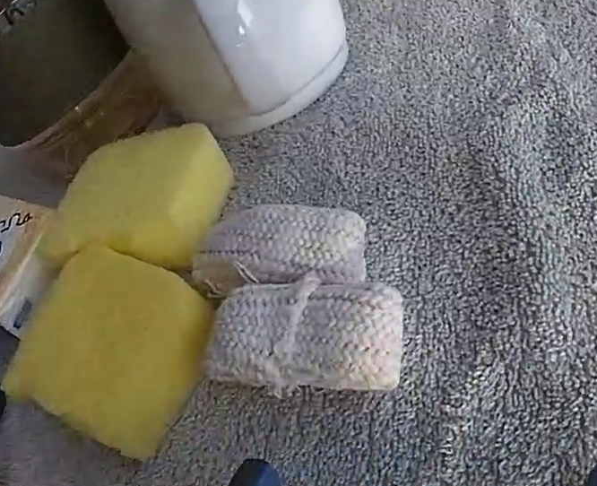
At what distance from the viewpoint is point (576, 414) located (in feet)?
0.380

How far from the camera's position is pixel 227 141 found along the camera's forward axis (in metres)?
0.235

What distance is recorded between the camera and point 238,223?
0.538ft

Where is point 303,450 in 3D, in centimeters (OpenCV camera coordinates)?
(0.0, 5.5, 14.0)

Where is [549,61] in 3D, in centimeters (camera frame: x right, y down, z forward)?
(9.3, -7.4, 19.1)

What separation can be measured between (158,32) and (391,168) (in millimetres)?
101

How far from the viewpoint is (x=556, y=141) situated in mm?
169

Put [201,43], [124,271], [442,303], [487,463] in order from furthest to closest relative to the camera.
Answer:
[201,43] → [124,271] → [442,303] → [487,463]

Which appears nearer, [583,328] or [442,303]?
[583,328]

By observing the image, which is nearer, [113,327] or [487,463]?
[487,463]

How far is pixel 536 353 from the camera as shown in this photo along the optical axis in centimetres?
12.9

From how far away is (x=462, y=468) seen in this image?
120mm

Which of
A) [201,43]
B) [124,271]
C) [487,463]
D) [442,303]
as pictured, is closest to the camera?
[487,463]

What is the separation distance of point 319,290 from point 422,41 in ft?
0.459

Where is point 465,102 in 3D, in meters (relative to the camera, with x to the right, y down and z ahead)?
(0.060, -0.054, 0.194)

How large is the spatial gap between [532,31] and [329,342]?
0.164 m

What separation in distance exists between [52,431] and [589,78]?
239 mm

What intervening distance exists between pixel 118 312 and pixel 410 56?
15.4 centimetres

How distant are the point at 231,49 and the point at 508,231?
0.100 m

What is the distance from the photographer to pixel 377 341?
0.428ft

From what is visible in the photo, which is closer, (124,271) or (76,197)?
(124,271)

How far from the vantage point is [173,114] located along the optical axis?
10.39 inches

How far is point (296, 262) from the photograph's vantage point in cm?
15.3
